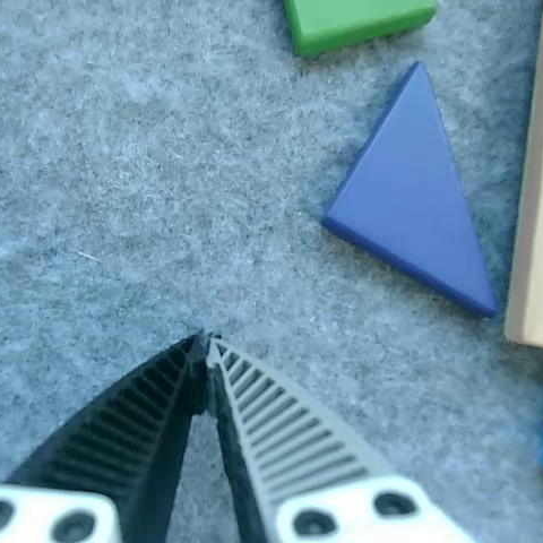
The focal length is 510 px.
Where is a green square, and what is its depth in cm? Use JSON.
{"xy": [325, 25], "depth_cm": 12.5}
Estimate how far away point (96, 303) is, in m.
0.133
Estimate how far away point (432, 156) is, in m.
0.122
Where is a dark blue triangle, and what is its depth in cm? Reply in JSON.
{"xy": [398, 206], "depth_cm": 12.1}
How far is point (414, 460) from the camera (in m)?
0.126
